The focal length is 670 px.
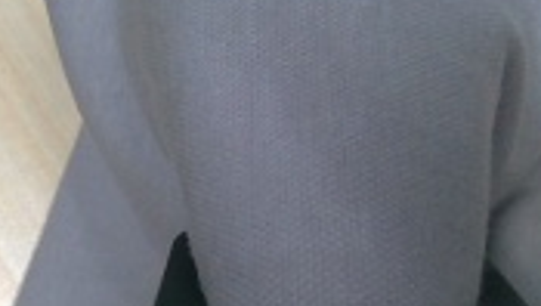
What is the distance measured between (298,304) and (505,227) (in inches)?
3.38

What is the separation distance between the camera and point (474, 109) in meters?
0.087

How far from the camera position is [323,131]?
8.2 cm

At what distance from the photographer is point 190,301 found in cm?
8.2

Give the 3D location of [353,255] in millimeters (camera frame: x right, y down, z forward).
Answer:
(10, 12, 77)

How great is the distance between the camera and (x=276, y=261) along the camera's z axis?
0.254 feet

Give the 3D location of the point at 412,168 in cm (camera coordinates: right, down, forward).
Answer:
(1.7, 0.2, 8.1)

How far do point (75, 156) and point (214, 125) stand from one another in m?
0.112

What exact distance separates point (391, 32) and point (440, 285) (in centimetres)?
3.2

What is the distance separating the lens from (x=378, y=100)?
3.27 inches

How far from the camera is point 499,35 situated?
3.62 inches

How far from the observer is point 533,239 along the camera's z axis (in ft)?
0.486

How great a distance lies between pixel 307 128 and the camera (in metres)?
0.082

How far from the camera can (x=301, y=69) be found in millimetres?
84

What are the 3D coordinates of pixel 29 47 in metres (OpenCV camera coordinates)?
(-0.073, -0.031, 0.205)
